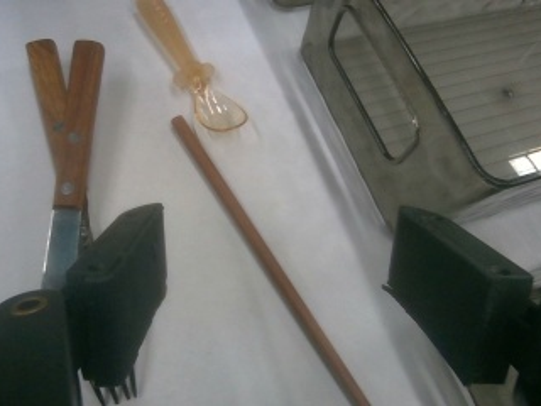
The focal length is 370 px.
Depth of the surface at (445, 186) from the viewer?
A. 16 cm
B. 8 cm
A.
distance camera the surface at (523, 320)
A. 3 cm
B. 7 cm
B.
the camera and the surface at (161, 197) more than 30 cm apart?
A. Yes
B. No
B.
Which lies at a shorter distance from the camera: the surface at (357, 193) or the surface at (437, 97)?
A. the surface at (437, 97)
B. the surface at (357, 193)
A.
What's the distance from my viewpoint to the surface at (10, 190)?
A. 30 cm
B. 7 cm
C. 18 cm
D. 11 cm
C.
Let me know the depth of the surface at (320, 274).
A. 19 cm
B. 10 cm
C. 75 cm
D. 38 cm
A.
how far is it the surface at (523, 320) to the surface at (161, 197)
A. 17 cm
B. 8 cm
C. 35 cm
A.
